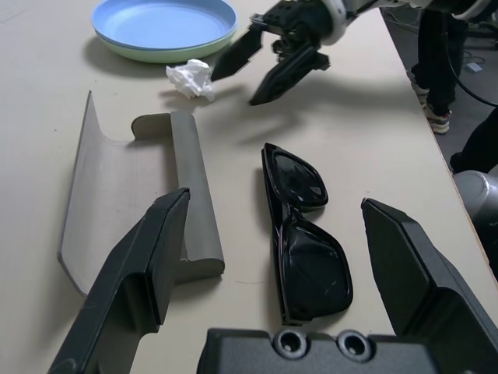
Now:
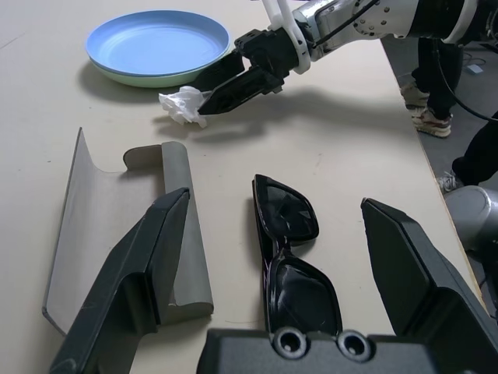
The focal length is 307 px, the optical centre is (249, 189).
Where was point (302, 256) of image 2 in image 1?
[313, 220]
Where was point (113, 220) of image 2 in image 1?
[122, 186]
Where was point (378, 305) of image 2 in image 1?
hidden
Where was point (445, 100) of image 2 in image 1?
[444, 97]
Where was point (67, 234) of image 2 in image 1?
[79, 189]
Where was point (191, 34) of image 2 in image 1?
[198, 13]
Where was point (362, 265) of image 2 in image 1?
hidden
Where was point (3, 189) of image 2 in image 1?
[9, 155]
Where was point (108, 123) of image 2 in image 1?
[115, 95]
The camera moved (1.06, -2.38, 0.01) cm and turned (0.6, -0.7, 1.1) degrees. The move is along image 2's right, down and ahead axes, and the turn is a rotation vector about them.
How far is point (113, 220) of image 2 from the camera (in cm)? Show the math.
Same point in image 1: (122, 186)
Lens distortion: small
Without the rotation = (122, 186) rotated by (-0.6, 0.7, -1.1) degrees = (126, 192)
Disparity in y = 192 − 220 = -28 px
Pixels from centre = 192 − 189 = 3 px
Depth = (focal length × move down − pixels from centre × move ahead) ÷ disparity = (307 × (-2.38) − 3 × 0.01) ÷ (-28) = (-730.66 − 0.03) ÷ (-28) = -730.69 ÷ (-28) = 26.1 cm
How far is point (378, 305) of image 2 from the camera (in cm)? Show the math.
Same point in image 1: hidden, so can't triangulate
Depth ≈ 20.9 cm
